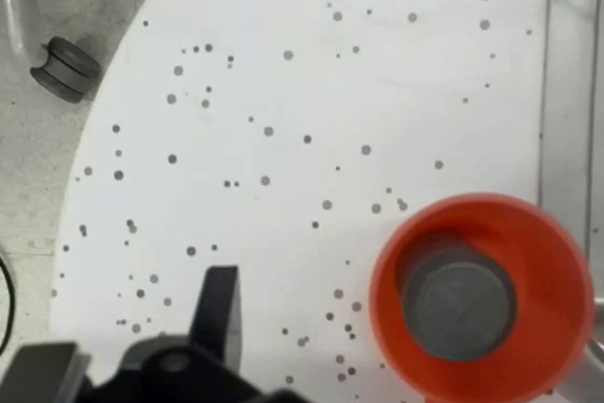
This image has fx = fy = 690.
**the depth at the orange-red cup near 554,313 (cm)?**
19.0 centimetres.

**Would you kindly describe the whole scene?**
The camera looks down on a white surface with a curved edge, covered in scattered grey spots. An orange-red container holding a grey round object is at the lower right, and dark gripper parts reach in from the bottom. A small grey object lies beyond the surface at the upper left, and a metallic strip runs along the right side.

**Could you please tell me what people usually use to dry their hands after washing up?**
A towel

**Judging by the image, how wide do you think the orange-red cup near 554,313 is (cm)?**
5.8 centimetres.

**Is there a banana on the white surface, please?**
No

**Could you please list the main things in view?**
Orange-red cup, grey round object inside it, speckled white surface, dark gripper, grey object at upper left

